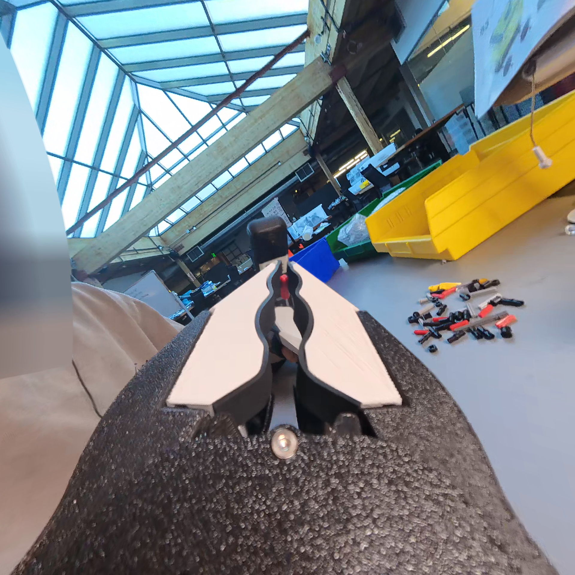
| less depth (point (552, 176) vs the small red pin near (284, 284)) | The small red pin near (284, 284) |
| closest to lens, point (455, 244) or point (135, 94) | Point (455, 244) |
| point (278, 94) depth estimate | 4.76 m |
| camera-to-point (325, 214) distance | 3.00 m |
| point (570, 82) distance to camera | 2.93 m |
